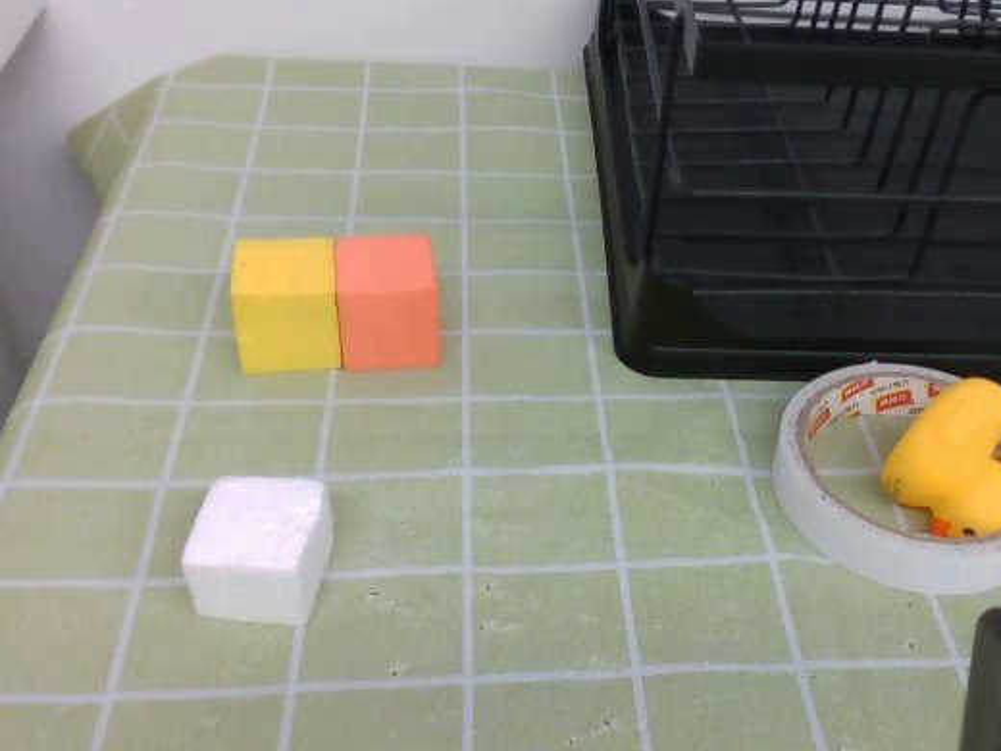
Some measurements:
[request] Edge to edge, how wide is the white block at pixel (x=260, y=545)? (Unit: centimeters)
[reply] The white block at pixel (x=260, y=545): about 4.4 centimeters.
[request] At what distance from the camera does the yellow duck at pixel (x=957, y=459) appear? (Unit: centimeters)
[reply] 38.8 centimeters.
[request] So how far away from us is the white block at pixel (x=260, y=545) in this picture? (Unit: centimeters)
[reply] About 34.2 centimeters from the camera.
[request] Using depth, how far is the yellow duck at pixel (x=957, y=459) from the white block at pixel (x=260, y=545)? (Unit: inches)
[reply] Roughly 8.8 inches.
